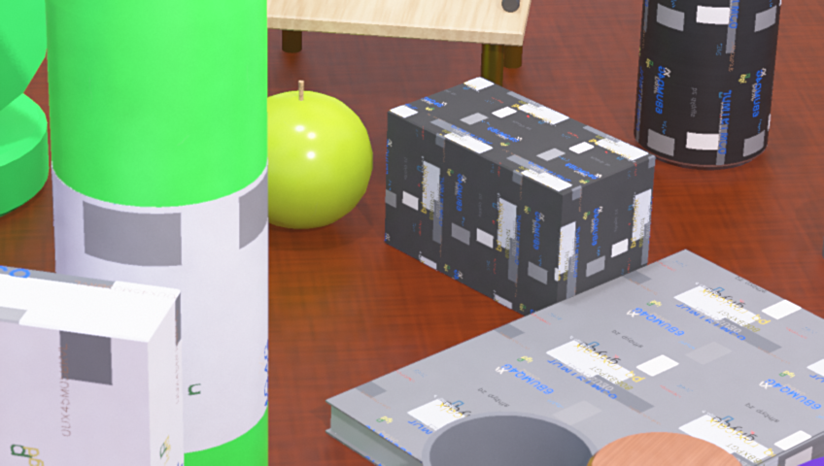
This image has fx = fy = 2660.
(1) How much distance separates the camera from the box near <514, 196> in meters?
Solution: 1.28
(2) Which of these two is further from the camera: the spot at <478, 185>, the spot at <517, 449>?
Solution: spot at <478, 185>
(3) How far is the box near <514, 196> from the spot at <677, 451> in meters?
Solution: 0.30
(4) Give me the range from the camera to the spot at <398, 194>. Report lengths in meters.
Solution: 1.34
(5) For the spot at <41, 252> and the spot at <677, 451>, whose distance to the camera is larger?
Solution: spot at <41, 252>
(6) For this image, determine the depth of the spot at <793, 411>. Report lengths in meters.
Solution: 1.19
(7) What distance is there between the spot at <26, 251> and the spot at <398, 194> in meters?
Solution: 0.19
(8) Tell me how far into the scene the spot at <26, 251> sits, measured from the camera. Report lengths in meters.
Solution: 1.34
